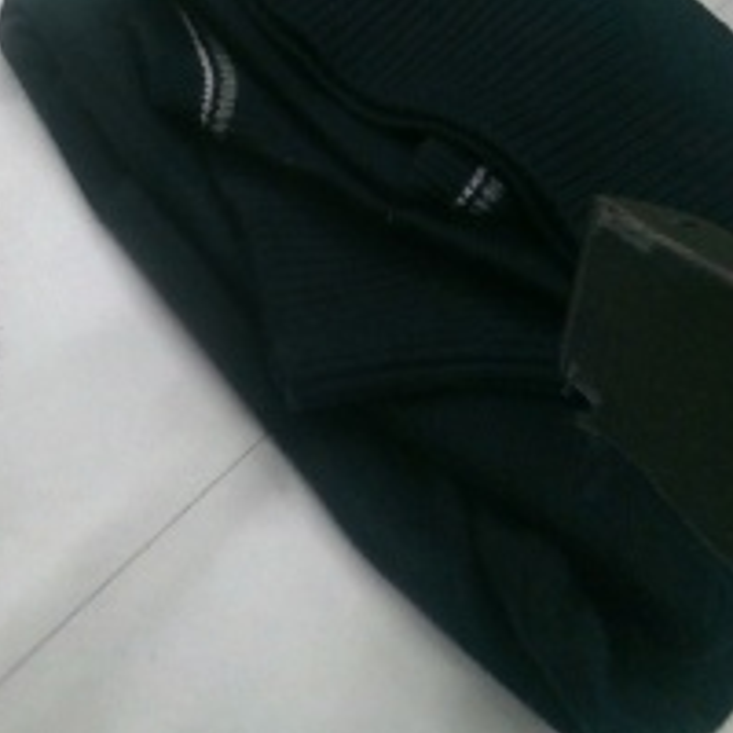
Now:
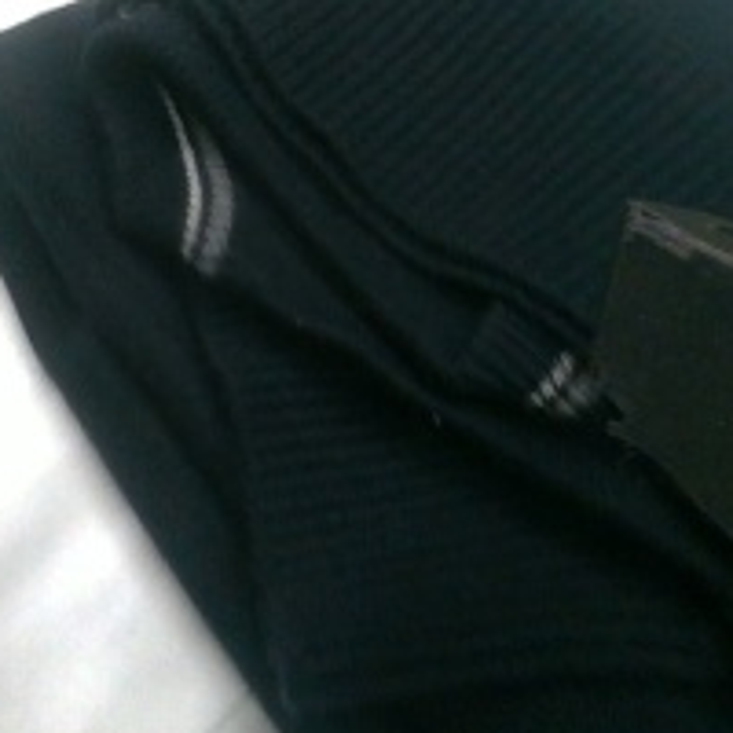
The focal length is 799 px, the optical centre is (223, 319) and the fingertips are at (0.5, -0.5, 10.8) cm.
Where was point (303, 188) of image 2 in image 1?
[287, 72]
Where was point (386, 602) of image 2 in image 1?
[359, 339]
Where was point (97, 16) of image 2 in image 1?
out of view
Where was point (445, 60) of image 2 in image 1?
out of view
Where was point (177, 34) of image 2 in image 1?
out of view
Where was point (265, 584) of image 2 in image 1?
[273, 337]
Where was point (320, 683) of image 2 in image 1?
[315, 388]
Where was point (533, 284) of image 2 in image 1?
[456, 121]
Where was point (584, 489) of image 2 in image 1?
[496, 258]
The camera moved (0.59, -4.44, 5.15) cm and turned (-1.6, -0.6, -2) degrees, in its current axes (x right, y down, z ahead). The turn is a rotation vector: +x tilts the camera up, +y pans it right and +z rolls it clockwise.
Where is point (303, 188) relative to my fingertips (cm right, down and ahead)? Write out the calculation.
Match in image 1: (287, 72)
Lens distortion: small
With the camera's turn undone = (287, 72) rotated by (1.6, 0.6, 2) degrees = (305, 50)
Shift in y = 50 − 188 = -138 px
Pixels from centre = 50 − 319 = -269 px
Depth = (focal length × move down − pixels from centre × move ahead) / shift = (799 × (-4.44) − (-269) × 5.15) / (-138) = (-3547.56 − (-1385.35)) / (-138) = -2162.21 / (-138) = 15.7 cm
Right of the camera = (x − centre x) × depth / focal length = (303 − 223) × 15.7 / 799 = 1.6 cm
Down from the camera = (y − centre y) × depth / focal length = (188 − 319) × 15.7 / 799 = -2.6 cm
Offset = (right, down, depth) − fingertips = (1.6, -2.6, 15.7) − (0.5, -0.5, 10.8) = (1.1, -2.1, 4.9) cm
If I closed now, would that point be between the fingertips? no
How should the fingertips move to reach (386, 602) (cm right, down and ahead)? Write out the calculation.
Match in image 1: (359, 339)
Lens distortion: small
With the camera's turn undone = (359, 339) rotated by (1.6, 0.6, 2) degrees = (367, 322)
Shift in y = 322 − 602 = -280 px
Pixels from centre = 322 − 319 = 3 px
Depth = (focal length × move down − pixels from centre × move ahead) / shift = (799 × (-4.44) − 3 × 5.15) / (-280) = (-3547.56 − 15.45) / (-280) = -3563.01 / (-280) = 12.7 cm
Right of the camera = (x − centre x) × depth / focal length = (386 − 223) × 12.7 / 799 = 2.6 cm
Down from the camera = (y − centre y) × depth / focal length = (602 − 319) × 12.7 / 799 = 4.5 cm
Offset = (right, down, depth) − fingertips = (2.6, 4.5, 12.7) − (0.5, -0.5, 10.8) = (2.1, 5.0, 1.9) cm
If I closed now, would that point be between the fingertips? no
